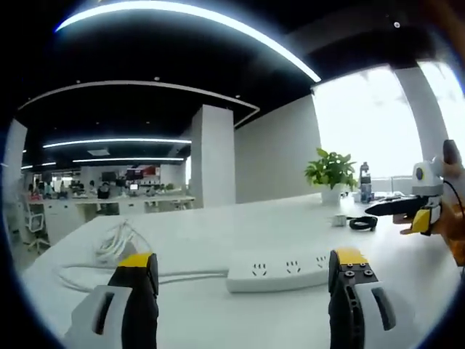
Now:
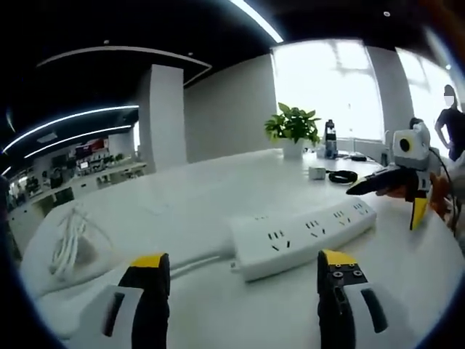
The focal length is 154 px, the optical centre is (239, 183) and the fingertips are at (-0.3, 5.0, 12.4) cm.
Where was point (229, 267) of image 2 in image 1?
[223, 282]
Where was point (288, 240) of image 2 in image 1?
[266, 271]
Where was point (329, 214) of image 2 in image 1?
[314, 257]
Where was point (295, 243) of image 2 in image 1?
[272, 274]
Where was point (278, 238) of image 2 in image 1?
[261, 268]
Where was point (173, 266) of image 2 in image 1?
[176, 273]
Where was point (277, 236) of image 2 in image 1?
[260, 267]
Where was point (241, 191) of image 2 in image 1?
[263, 233]
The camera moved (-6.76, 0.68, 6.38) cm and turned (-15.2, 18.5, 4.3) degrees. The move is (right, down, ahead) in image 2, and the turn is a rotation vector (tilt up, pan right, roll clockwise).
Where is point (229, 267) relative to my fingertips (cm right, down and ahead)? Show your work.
Match in image 1: (223, 282)
Lens distortion: large, but it has little effect on this depth
Corrected for the turn = (223, 282) rotated by (15.2, -18.5, -4.3) degrees = (180, 239)
Parallax in x = 180 − 229 = -49 px
Pixels from centre = 180 − 239 = -59 px
Depth = (focal length × move right − pixels from centre × move ahead) ÷ parallax = (154 × (-6.76) − (-59) × 6.38) ÷ (-49) = (-1041.04 − (-376.42)) ÷ (-49) = -664.62 ÷ (-49) = 13.6 cm
Right of the camera ≈ -1.0 cm
Down from the camera ≈ 8.2 cm
Offset = (right, down, depth) − fingertips = (-1.0, 8.2, 13.6) − (-0.3, 5.0, 12.4) = (-0.7, 3.2, 1.2) cm
Is that point where the fingertips would close? no
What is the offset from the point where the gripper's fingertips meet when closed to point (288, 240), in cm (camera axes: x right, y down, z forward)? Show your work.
Match in image 1: (266, 271)
Lens distortion: large, but it has little effect on this depth
Corrected for the turn = (266, 271) rotated by (15.2, -18.5, -4.3) degrees = (220, 222)
Parallax in x = 220 − 288 = -68 px
Pixels from centre = 220 − 239 = -19 px
Depth = (focal length × move right − pixels from centre × move ahead) ÷ parallax = (154 × (-6.76) − (-19) × 6.38) ÷ (-68) = (-1041.04 − (-121.22)) ÷ (-68) = -919.82 ÷ (-68) = 13.5 cm
Right of the camera ≈ 4.7 cm
Down from the camera ≈ 5.4 cm
Offset = (right, down, depth) − fingertips = (4.7, 5.4, 13.5) − (-0.3, 5.0, 12.4) = (5.0, 0.4, 1.1) cm
Is that point where the fingertips would close? maybe
